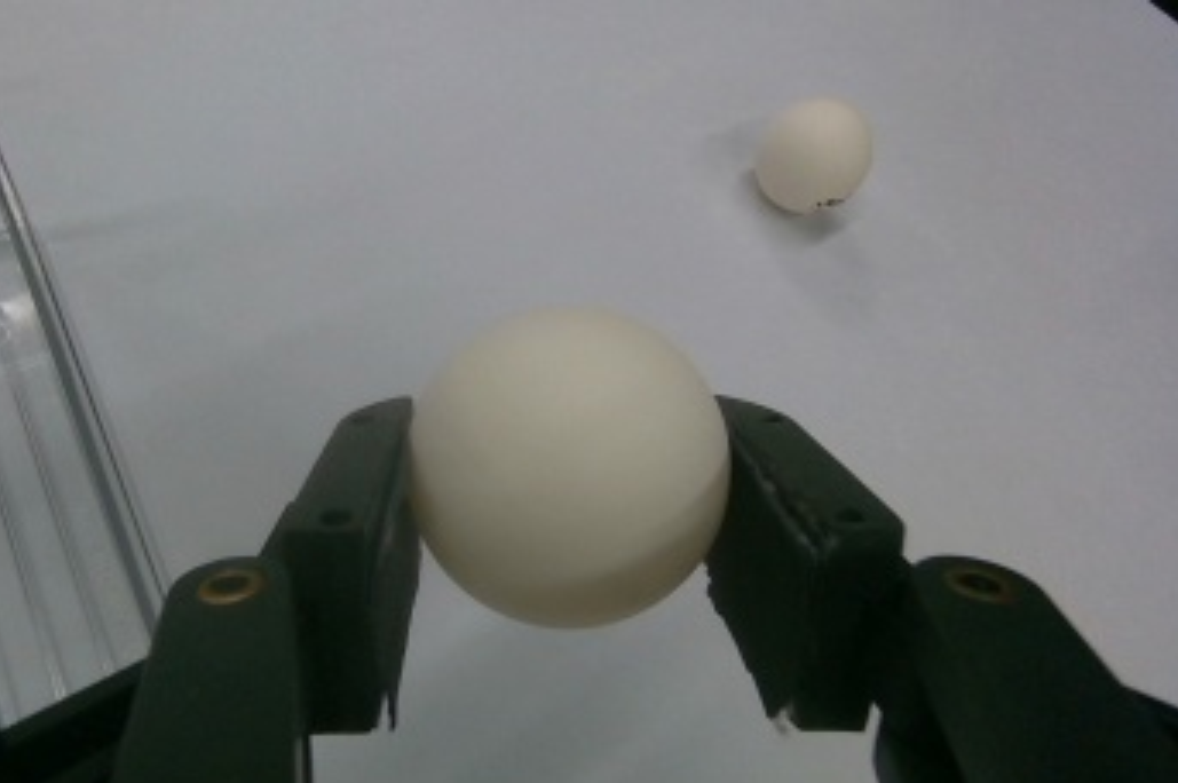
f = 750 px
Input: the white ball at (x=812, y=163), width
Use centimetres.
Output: about 3.7 cm
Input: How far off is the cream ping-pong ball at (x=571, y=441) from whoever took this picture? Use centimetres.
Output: about 7.1 cm
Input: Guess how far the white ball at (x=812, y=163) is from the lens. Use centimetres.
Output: about 25.7 cm
